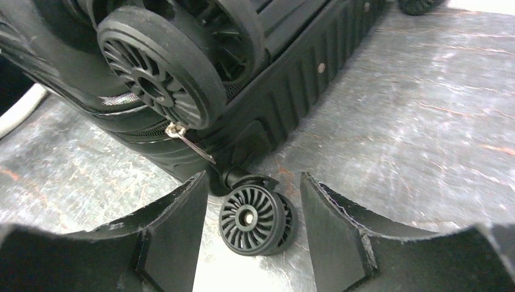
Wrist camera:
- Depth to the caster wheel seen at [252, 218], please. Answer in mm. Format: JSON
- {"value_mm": 190}
